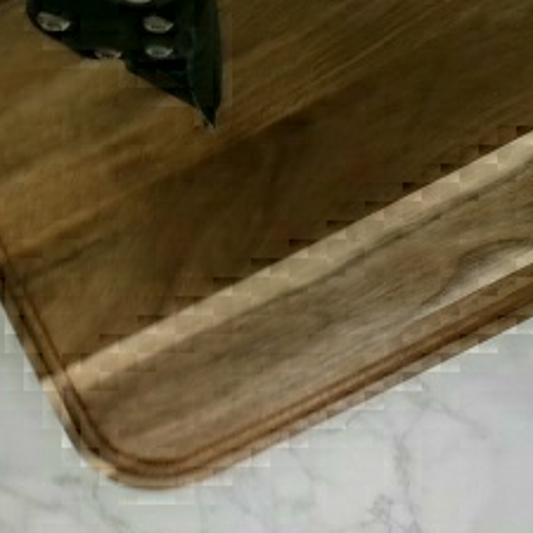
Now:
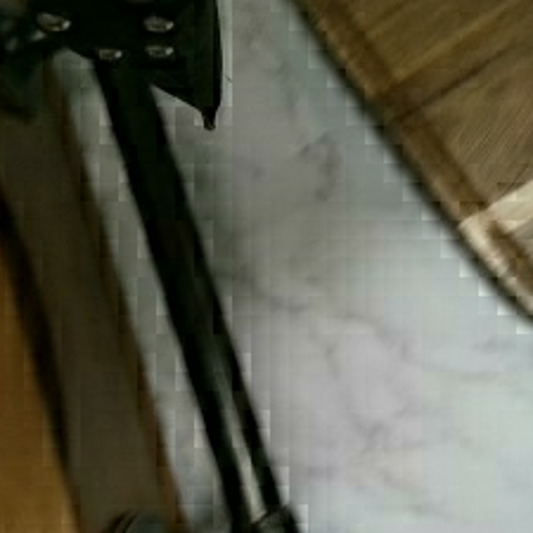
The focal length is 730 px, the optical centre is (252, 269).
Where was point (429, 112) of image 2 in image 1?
[33, 286]
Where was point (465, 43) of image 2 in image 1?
[68, 232]
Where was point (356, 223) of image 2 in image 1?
out of view
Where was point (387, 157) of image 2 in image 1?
[5, 314]
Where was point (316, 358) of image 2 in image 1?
out of view
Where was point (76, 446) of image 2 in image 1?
out of view
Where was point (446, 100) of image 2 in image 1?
[47, 277]
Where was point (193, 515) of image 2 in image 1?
out of view
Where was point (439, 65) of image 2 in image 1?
[46, 247]
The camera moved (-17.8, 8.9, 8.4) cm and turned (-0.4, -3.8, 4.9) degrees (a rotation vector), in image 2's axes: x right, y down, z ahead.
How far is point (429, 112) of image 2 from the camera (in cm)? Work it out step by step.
In image 1: (33, 286)
Lens distortion: small
Without the rotation = (33, 286) rotated by (0.4, 3.8, -4.9) degrees = (87, 297)
Parallax in x = 87 - 429 = -342 px
Pixels from centre = 87 - 252 = -165 px
Depth = (focal length * move right - pixels from centre * move ahead) / parallax = (730 * (-17.8) - (-165) * 8.4) / (-342) = (-12994 - (-1386)) / (-342) = -11608 / (-342) = 33.9 cm
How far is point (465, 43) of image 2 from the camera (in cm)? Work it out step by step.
In image 1: (68, 232)
Lens distortion: small
Without the rotation = (68, 232) rotated by (0.4, 3.8, -4.9) degrees = (116, 241)
Parallax in x = 116 - 465 = -349 px
Pixels from centre = 116 - 252 = -136 px
Depth = (focal length * move right - pixels from centre * move ahead) / parallax = (730 * (-17.8) - (-136) * 8.4) / (-349) = (-12994 - (-1142.4)) / (-349) = -11851.6 / (-349) = 34.0 cm
